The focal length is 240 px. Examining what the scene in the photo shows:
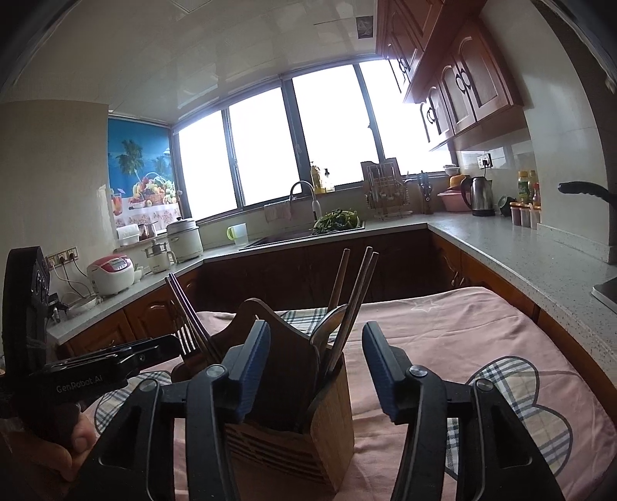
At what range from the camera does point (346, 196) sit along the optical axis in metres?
1.73

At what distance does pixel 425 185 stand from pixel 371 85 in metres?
1.09

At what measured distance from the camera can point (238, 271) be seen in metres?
1.47

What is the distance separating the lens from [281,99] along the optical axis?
1.80 metres

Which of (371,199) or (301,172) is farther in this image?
(301,172)

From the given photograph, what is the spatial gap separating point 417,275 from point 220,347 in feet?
4.00

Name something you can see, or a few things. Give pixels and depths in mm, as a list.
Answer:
- fork (187, 339): 205 mm
- spoon (328, 328): 157 mm

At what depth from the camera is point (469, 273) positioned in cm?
67.6

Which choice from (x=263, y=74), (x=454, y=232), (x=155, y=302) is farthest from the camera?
(x=263, y=74)

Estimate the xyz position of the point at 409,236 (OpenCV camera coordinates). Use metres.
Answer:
(0.510, -0.151, 1.185)

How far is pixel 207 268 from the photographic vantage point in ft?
5.00

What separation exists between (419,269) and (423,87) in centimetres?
121.1

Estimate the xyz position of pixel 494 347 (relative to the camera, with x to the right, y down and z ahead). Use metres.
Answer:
(0.275, 0.126, 0.267)

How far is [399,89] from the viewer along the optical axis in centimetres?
137.8

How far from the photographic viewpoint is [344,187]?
184.8 centimetres

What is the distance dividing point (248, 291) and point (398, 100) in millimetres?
1964

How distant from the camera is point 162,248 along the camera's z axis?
1390 mm

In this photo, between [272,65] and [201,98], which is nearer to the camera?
[272,65]
